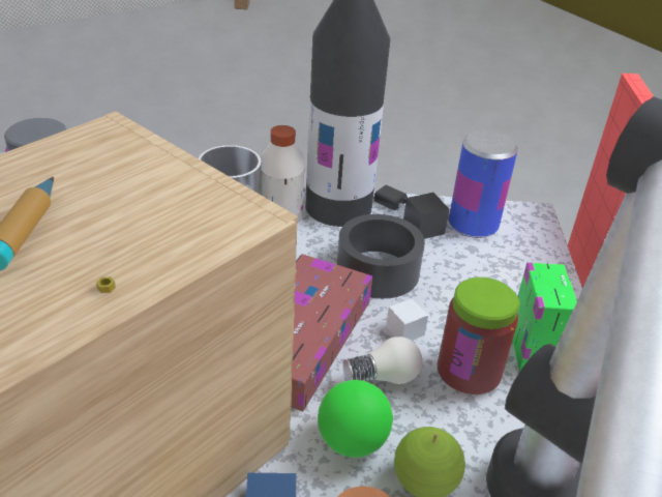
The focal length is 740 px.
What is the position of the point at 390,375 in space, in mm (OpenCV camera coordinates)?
(57, 122, 707)

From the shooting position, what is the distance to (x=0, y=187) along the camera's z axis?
20.83 inches

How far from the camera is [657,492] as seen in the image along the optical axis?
332mm

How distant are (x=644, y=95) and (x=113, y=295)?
2.215ft

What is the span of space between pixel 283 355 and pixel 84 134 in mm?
241

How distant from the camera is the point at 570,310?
0.700m

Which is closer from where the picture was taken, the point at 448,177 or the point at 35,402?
the point at 35,402

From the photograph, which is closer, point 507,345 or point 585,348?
point 585,348

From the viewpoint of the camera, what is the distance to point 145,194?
0.533 meters

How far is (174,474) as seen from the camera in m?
0.543

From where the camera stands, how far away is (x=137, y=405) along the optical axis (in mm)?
472

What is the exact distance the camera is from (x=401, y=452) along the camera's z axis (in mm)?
614

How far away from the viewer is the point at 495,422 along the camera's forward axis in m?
0.700

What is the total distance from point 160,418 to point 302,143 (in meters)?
2.269

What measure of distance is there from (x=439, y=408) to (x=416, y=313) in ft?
0.351

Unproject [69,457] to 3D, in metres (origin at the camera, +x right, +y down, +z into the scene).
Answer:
(-0.158, 0.126, 0.445)

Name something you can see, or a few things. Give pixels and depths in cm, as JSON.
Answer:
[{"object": "plug", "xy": [390, 198], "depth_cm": 96.6}, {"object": "bulb", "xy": [386, 362], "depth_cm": 70.5}, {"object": "nut", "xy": [108, 284], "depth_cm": 45.2}, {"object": "box", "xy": [542, 309], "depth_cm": 70.1}]

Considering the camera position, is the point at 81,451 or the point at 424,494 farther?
the point at 424,494
